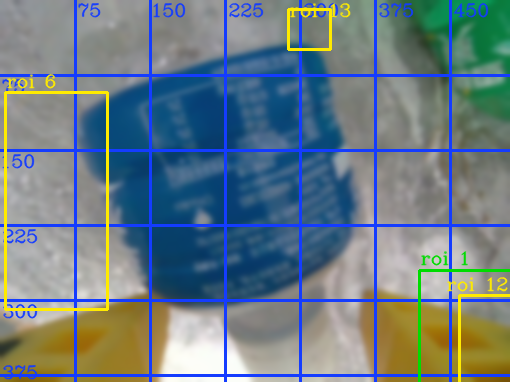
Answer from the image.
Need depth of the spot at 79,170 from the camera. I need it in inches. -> 4.3
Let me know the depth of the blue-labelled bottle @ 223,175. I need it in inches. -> 2.2
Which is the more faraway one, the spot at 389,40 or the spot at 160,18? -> spot at 389,40
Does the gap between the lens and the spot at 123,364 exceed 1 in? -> yep
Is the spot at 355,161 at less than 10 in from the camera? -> yep
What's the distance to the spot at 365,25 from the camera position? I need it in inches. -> 4.8
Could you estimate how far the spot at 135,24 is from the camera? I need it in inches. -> 3.9
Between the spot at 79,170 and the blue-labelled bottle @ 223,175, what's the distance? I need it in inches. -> 3.0
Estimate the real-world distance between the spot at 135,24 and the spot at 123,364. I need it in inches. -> 3.8
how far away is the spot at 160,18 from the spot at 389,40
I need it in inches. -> 3.5
